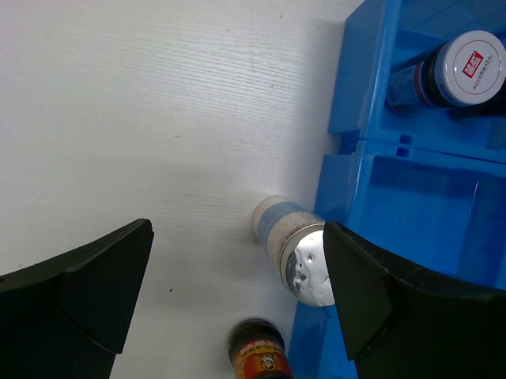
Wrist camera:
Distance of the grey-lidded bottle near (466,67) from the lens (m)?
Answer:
The grey-lidded bottle near (466,67) has a depth from the camera of 0.261 m.
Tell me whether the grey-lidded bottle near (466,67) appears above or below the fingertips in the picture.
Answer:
The grey-lidded bottle near (466,67) appears above the fingertips in the picture.
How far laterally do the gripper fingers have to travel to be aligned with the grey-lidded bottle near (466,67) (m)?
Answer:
The left/right gap between the gripper fingers and the grey-lidded bottle near (466,67) measures 0.191 m to the right.
